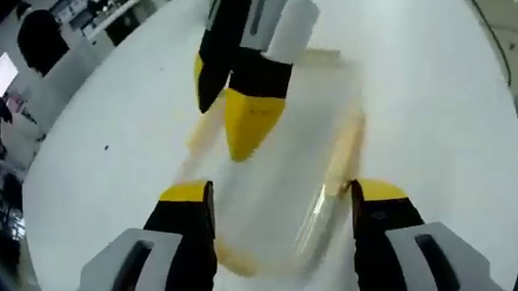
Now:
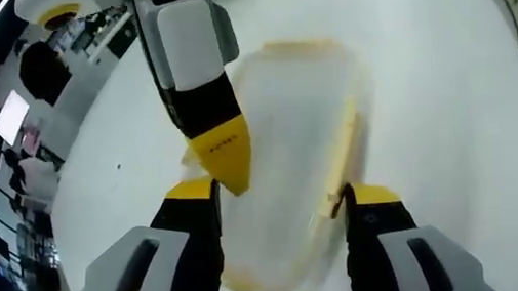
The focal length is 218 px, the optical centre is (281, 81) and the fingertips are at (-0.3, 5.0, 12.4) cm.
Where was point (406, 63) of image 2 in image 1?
[404, 82]
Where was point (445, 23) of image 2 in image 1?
[442, 54]
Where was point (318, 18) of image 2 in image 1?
[327, 33]
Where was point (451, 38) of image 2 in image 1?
[446, 68]
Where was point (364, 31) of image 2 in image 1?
[369, 50]
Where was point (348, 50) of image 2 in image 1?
[352, 64]
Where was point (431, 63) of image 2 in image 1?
[426, 86]
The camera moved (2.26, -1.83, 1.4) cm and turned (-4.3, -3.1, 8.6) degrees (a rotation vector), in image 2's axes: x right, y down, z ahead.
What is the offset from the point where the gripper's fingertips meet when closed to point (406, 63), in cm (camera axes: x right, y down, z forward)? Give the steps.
Same point in image 1: (404, 82)
Lens distortion: significant, but it mostly cancels in the depth
Without the rotation = (404, 82) rotated by (4.3, 3.1, -8.6) degrees = (418, 45)
Disparity in y = 45 - 63 = -18 px
Pixels from centre = 45 - 81 = -36 px
Depth = (focal length × move down - pixels from centre × move ahead) / disparity = (218 × (-1.83) - (-36) × 1.4) / (-18) = (-398.94 - (-50.4)) / (-18) = -348.54 / (-18) = 19.4 cm
Right of the camera ≈ 12.7 cm
Down from the camera ≈ -1.9 cm
Offset = (right, down, depth) - fingertips = (12.7, -1.9, 19.4) - (-0.3, 5.0, 12.4) = (13.0, -6.9, 7.0) cm
Between the fingers? no
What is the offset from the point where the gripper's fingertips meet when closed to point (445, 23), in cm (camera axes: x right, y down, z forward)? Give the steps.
Same point in image 1: (442, 54)
Lens distortion: too large to triangulate
Depth by eye ≈ 20.3 cm
Right of the camera ≈ 20.1 cm
Down from the camera ≈ -7.2 cm
Offset = (right, down, depth) - fingertips = (20.1, -7.2, 20.3) - (-0.3, 5.0, 12.4) = (20.4, -12.2, 7.9) cm
Between the fingers? no
